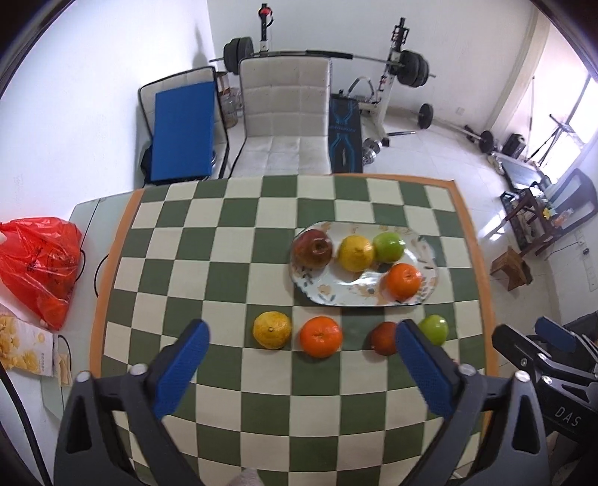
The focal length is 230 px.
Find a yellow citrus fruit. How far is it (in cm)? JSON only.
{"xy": [273, 326], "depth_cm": 31.0}
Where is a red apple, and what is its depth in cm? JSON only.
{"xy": [312, 247], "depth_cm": 34.9}
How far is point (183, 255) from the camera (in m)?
0.411
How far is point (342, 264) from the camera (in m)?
0.371
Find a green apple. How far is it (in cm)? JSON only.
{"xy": [389, 247], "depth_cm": 36.5}
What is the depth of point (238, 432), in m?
0.279
